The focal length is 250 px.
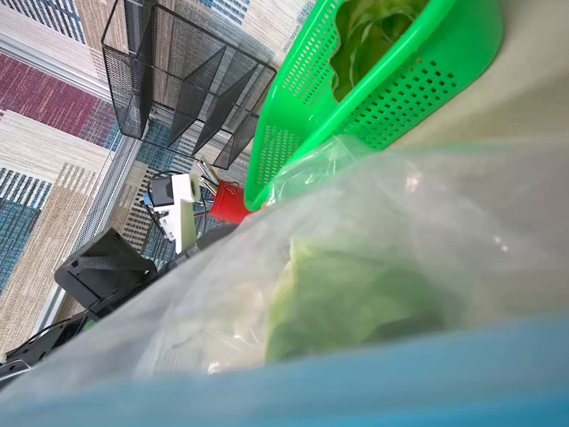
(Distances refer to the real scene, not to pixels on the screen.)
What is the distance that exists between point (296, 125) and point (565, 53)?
15.20 inches

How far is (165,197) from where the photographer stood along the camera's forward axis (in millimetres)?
292

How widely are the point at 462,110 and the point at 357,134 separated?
92mm

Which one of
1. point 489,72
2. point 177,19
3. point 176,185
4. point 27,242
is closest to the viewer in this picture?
point 489,72

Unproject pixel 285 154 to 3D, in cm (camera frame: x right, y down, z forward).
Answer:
(0.1, -10.5, 48.6)

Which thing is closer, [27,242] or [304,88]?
[304,88]

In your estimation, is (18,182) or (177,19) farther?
(18,182)

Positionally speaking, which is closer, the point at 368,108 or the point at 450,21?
the point at 450,21

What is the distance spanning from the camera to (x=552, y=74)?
0.583ft

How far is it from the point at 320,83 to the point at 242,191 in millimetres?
304

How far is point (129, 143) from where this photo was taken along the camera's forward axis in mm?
760

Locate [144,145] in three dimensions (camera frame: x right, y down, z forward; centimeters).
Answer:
(-44.5, -20.3, 81.3)

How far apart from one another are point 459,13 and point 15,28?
956 millimetres

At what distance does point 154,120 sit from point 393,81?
32.79 inches

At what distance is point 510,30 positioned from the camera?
0.213 meters

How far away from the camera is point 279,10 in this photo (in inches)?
18.41

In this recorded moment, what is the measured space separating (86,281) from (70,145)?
64.0cm

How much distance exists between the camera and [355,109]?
0.761 feet

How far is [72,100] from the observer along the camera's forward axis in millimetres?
740

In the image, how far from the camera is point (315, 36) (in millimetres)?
410

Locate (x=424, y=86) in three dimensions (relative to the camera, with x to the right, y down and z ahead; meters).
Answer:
(0.119, -0.101, 0.217)

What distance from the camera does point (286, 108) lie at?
19.96 inches

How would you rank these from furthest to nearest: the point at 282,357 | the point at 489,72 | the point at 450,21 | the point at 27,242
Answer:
the point at 27,242
the point at 489,72
the point at 450,21
the point at 282,357
